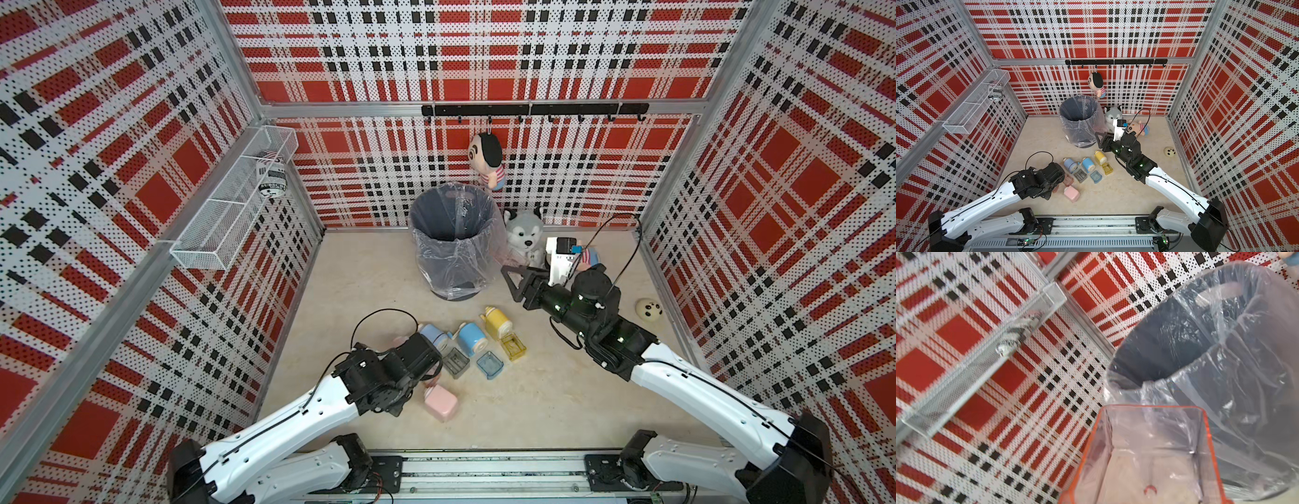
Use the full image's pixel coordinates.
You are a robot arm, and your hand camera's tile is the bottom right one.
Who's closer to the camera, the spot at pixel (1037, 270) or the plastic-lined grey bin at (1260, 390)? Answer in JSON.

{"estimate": "plastic-lined grey bin at (1260, 390)"}

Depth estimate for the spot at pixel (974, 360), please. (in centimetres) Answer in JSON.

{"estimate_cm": 63.5}

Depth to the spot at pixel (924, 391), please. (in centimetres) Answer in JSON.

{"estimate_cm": 62.7}

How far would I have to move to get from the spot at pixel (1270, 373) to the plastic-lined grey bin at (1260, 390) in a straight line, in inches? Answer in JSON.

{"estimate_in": 0.7}

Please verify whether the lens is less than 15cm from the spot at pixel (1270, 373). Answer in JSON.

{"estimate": false}

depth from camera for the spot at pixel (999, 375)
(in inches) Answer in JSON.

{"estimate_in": 27.9}

